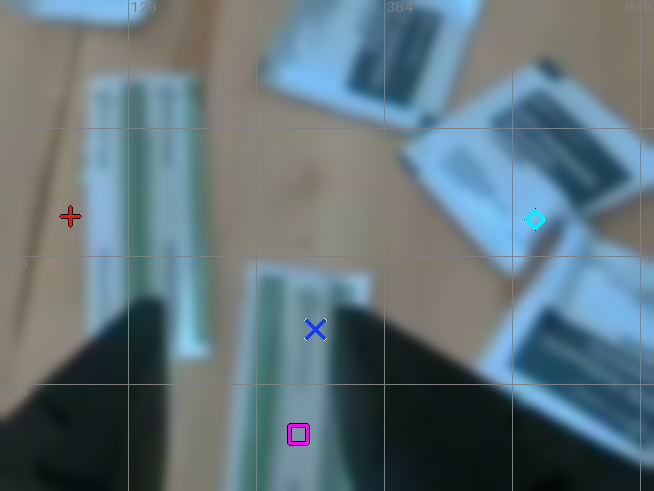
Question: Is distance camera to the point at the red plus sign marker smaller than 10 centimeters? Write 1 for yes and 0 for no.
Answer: 0

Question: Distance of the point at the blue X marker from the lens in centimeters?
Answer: 21.7 centimeters

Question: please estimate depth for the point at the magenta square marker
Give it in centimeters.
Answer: 20.8 centimeters

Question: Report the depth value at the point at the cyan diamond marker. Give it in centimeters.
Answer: 22.7 centimeters

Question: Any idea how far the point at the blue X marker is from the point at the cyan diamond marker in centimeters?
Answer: 6.8 centimeters

